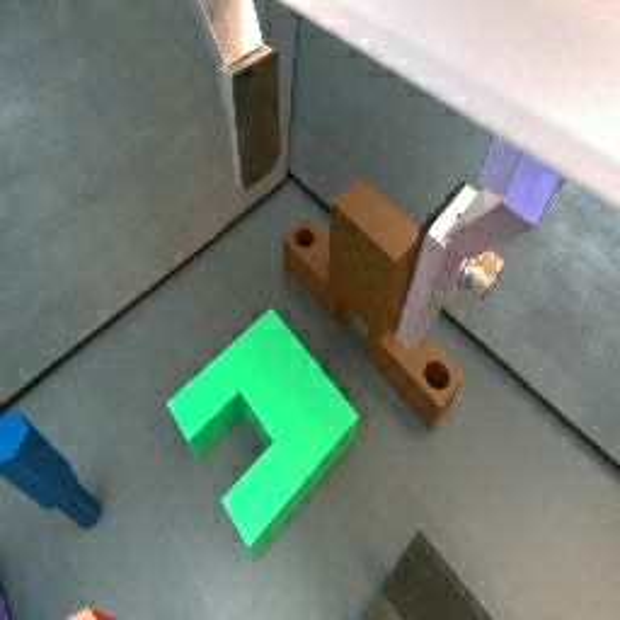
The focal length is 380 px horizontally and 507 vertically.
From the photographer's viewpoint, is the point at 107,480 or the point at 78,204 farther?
the point at 78,204

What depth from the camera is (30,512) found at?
0.884 feet

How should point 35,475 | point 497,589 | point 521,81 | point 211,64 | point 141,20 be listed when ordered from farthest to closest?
point 211,64, point 141,20, point 497,589, point 35,475, point 521,81

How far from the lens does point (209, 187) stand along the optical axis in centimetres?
38.1

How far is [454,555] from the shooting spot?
25.8cm

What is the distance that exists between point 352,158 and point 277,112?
242 millimetres

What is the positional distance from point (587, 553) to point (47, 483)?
347 mm

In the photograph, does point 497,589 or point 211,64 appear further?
point 211,64

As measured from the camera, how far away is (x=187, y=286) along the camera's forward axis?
0.365m

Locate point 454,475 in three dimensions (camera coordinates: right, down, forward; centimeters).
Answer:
(11.4, 9.2, 28.3)

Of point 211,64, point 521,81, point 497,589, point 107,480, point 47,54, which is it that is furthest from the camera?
point 211,64

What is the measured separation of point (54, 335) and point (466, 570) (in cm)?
34.6

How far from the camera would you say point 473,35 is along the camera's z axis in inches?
2.55

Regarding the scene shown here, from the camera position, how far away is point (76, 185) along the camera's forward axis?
1.044 feet

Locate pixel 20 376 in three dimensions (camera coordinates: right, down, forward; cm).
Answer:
(-23.0, 3.9, 30.6)

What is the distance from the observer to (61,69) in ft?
1.011

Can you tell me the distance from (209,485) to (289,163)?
27.6 cm

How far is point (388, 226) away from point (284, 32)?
25.8cm

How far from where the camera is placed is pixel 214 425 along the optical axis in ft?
0.913

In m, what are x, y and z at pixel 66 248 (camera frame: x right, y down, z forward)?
(-0.199, -0.041, 0.318)

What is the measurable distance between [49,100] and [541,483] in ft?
1.463

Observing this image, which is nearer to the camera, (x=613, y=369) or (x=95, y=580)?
(x=95, y=580)

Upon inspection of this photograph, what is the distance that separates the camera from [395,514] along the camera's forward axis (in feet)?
0.887
